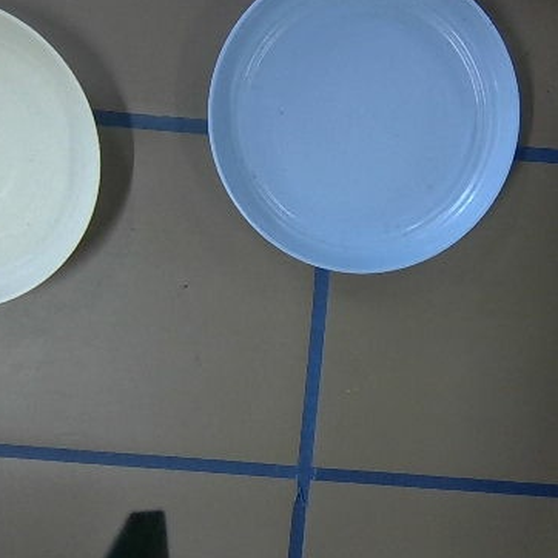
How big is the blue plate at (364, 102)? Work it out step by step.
Actual size: about 20.1 cm
Edges: (252, 225), (474, 3)
Size in pixels = sqrt((474 - 252)^2 + (225 - 3)^2) = 314 px
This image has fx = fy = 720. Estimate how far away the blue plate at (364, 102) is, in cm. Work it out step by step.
Distance = focal length * actual size / size in pixels = 720 * 20.1 / 314 = 46.1 cm
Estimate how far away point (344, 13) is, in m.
0.466
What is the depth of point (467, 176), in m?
0.484
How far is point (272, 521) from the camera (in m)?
0.526
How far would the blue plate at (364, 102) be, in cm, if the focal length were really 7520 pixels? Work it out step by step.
Distance = focal length * actual size / size in pixels = 7520 * 20.1 / 314 = 481.4 cm
